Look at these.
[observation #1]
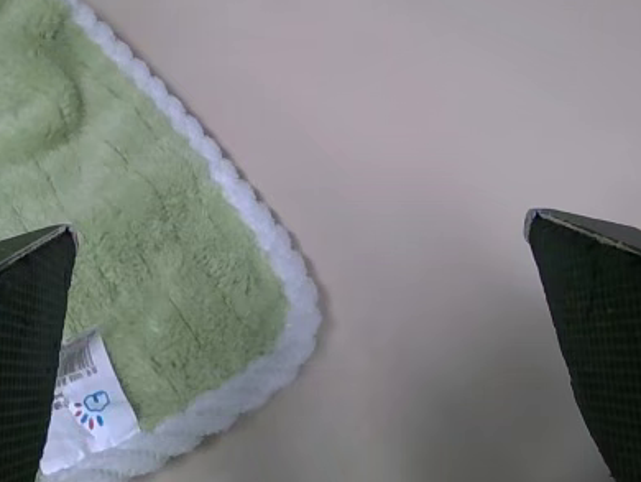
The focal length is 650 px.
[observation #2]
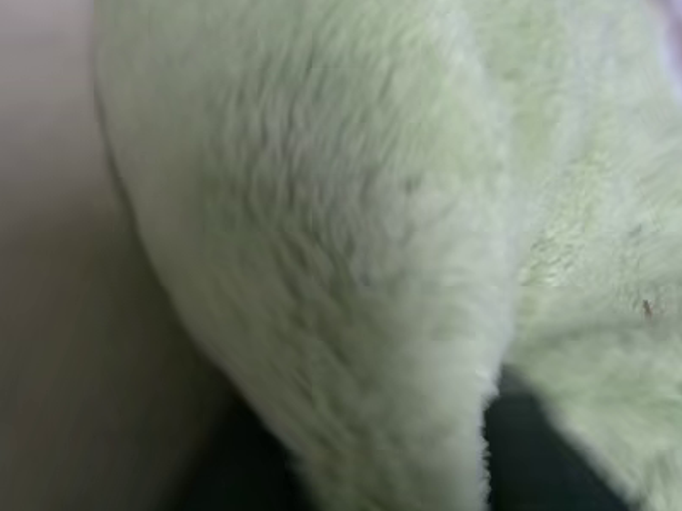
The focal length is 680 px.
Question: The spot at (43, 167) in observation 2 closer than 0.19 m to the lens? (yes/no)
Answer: yes

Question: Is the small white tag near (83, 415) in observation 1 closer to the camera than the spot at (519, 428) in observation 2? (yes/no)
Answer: no

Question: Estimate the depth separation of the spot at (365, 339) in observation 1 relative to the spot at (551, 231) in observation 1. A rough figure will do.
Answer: 0.07 m

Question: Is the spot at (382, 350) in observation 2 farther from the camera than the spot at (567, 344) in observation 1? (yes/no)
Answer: no

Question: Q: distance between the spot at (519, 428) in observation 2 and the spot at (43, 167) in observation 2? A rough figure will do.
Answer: 0.07 m

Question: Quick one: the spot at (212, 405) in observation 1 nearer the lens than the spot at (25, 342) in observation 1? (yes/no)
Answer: no

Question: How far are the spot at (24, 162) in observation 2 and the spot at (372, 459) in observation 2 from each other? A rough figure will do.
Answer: 0.06 m

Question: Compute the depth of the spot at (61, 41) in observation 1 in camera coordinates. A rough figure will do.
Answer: 0.21 m

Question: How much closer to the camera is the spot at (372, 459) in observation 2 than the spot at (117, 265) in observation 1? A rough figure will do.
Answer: 0.11 m

